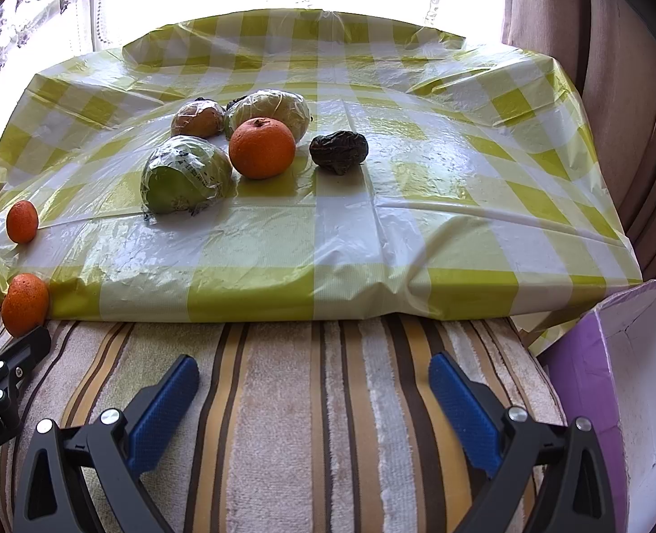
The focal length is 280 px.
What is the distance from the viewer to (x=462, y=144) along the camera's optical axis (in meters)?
0.25

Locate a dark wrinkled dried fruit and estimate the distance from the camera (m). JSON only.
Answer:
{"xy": [338, 152], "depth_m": 0.162}

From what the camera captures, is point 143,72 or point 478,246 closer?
point 478,246

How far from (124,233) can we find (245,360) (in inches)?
4.47

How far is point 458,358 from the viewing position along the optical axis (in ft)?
0.36

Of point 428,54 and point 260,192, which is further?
point 428,54

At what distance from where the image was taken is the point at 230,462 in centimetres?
6.9

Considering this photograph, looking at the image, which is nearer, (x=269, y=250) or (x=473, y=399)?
(x=473, y=399)

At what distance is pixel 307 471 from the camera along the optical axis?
2.73 inches

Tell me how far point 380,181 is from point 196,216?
0.12 metres

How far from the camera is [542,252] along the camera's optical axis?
14.5cm

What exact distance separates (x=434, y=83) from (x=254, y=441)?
0.53 metres

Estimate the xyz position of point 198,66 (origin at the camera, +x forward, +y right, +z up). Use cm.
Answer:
(42.0, -26.1, 42.1)

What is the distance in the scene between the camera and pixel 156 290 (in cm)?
11.2

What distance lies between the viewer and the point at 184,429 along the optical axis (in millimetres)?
77

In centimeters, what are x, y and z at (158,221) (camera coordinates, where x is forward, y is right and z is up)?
(14.4, -10.1, 2.8)

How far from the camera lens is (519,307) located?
0.431 ft

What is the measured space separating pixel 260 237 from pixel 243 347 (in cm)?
5.5
